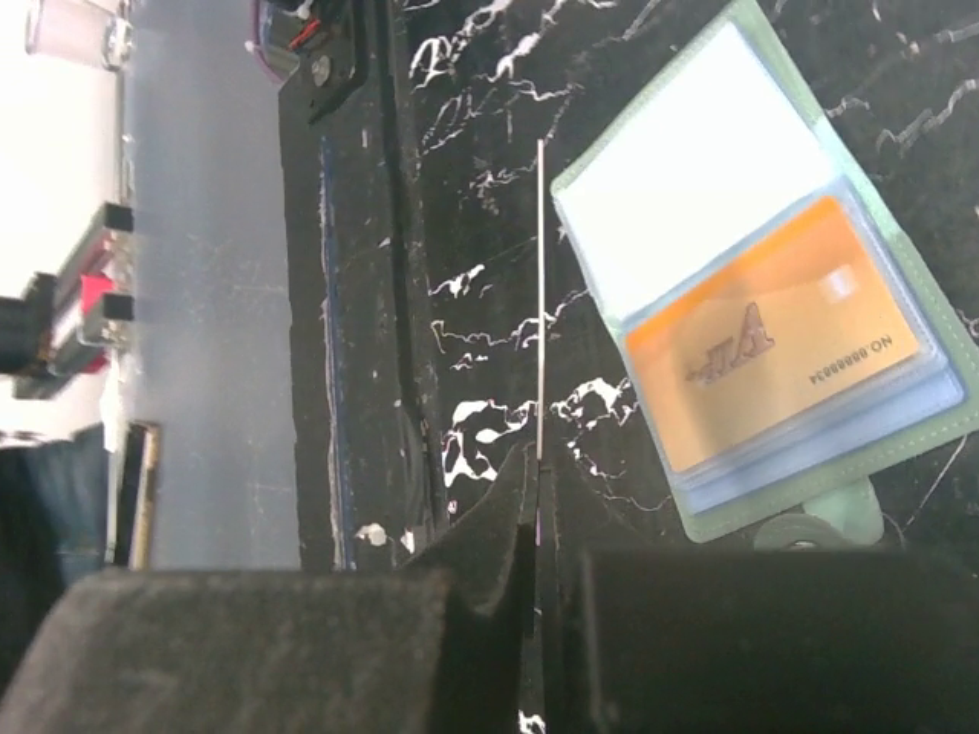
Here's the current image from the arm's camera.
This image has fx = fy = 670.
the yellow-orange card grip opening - 0.053 m
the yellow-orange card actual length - 0.084 m
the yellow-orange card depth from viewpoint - 0.200 m
